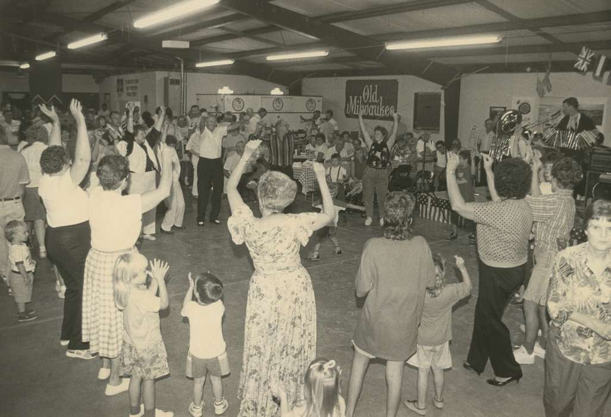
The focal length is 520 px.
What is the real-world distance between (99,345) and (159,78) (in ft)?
54.6

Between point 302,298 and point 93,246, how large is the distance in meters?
1.52

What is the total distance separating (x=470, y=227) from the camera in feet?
28.2

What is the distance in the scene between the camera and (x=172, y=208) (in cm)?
798

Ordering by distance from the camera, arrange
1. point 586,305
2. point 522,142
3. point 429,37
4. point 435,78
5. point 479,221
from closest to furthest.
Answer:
1. point 586,305
2. point 479,221
3. point 522,142
4. point 429,37
5. point 435,78

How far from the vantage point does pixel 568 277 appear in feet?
8.71

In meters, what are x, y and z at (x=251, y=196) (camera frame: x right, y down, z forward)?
(-1.14, -0.26, 10.93)

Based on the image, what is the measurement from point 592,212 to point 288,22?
9.70 meters

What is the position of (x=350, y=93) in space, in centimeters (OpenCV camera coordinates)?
(160, -411, 1858)

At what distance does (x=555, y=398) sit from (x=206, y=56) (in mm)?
16959

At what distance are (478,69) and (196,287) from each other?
12630 mm

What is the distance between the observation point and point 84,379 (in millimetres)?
3904

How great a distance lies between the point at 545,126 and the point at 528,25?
3044 millimetres

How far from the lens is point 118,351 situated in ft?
11.9

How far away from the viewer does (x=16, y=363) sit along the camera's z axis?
13.5 feet

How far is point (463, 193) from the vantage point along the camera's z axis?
775cm

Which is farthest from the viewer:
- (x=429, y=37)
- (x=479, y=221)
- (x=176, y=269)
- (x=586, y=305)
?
(x=429, y=37)

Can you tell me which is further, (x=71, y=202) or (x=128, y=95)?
(x=128, y=95)

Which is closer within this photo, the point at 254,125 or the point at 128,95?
the point at 254,125

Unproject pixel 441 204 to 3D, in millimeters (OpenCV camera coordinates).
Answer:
(2415, -79, 9188)

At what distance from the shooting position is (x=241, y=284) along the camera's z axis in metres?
5.91

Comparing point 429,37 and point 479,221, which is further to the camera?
point 429,37

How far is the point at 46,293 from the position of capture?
5.54 m
